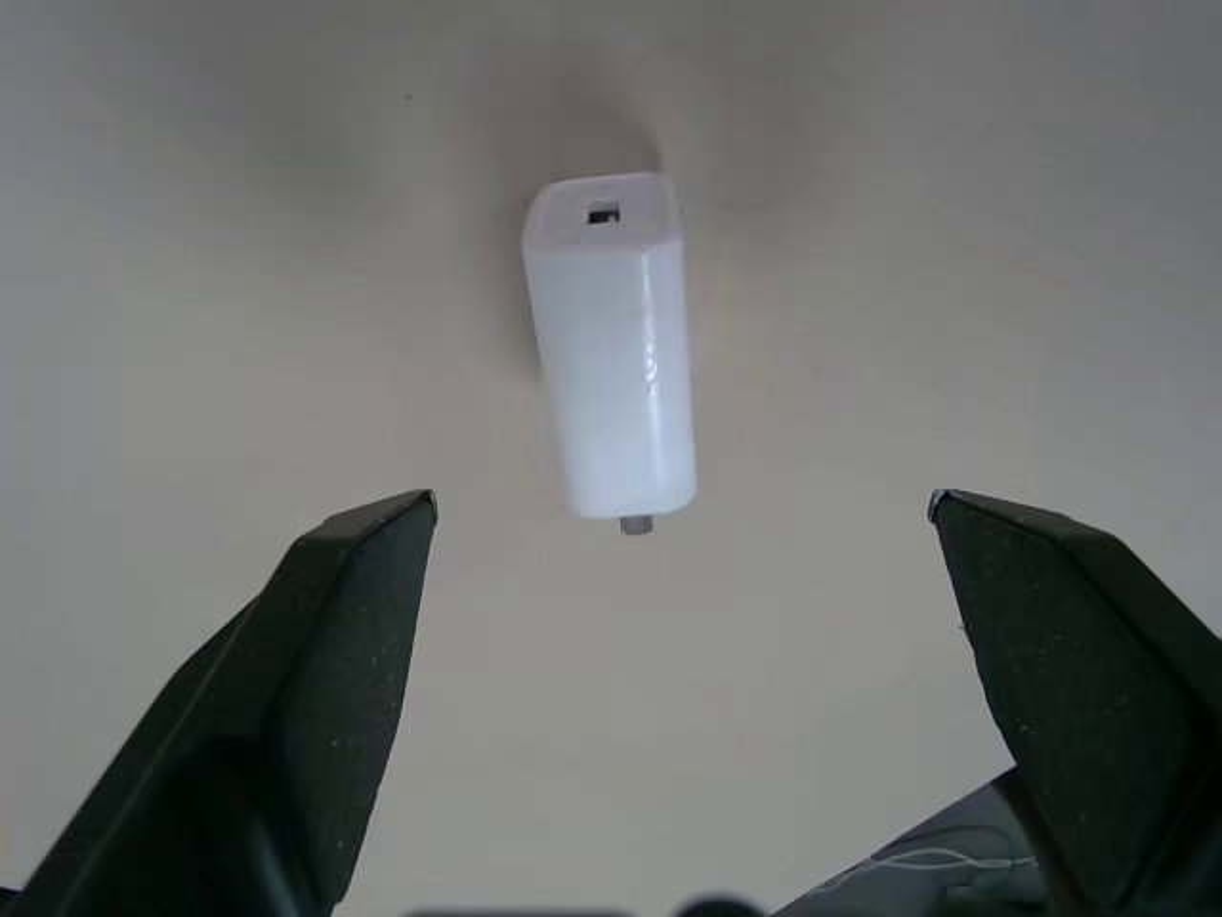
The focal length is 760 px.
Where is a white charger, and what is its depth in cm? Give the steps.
Position in the image: (604, 237)
Opposite edges: (541, 362), (685, 348)
Span in the image = sqrt((685 - 541)^2 + (362 - 348)^2) = 145 px
Physical span: about 2.4 cm
Distance = focal length * physical span / span in the image = 760 * 2.4 / 145 = 12.6 cm
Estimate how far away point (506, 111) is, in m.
0.122
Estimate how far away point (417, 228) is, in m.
0.132
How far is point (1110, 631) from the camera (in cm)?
6.8
